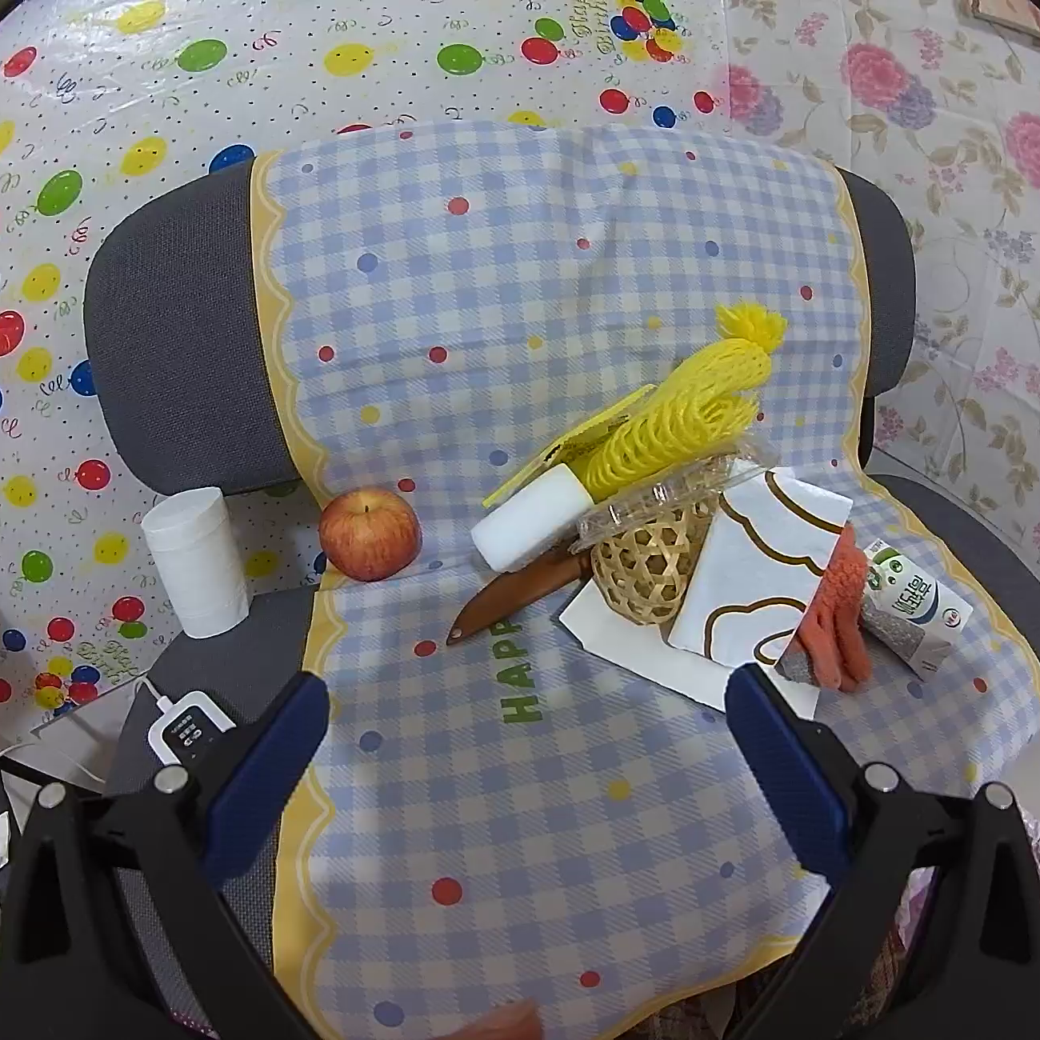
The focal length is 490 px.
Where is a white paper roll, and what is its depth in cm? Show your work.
Position in the image: (511, 536)
Endpoints: (483, 558), (579, 482)
Size in pixels = sqrt((579 - 483)^2 + (558 - 482)^2) = 122 px
Actual size ≈ 6.8 cm
Depth = focal length * actual size / size in pixels = 490 * 6.8 / 122 = 27.3 cm
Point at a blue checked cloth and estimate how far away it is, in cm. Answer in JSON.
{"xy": [596, 818], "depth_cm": 22.4}
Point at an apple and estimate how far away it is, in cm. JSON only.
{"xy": [369, 532], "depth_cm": 36.6}
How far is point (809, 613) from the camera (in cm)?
28.1
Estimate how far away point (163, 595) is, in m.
0.494
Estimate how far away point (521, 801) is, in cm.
23.6
